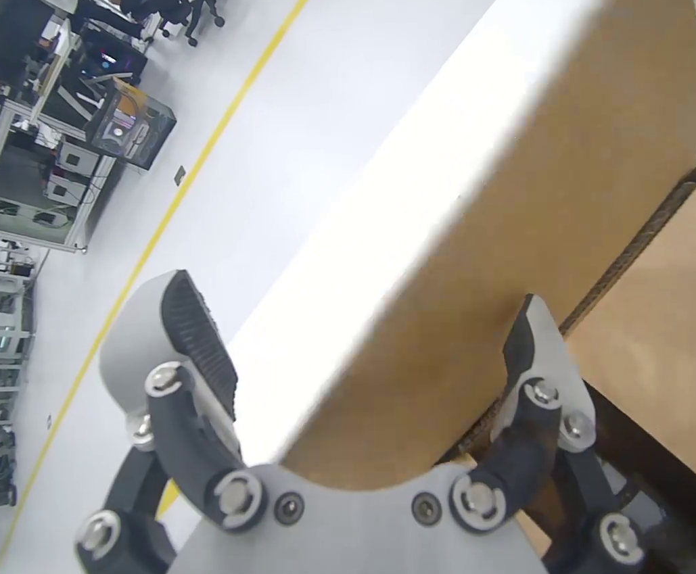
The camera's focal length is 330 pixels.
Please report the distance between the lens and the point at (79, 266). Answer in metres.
3.12 m
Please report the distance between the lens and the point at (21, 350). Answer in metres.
3.82 m
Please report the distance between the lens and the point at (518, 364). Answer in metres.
0.10 m
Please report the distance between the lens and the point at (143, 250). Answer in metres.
2.31 m
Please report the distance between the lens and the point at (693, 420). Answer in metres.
0.13 m
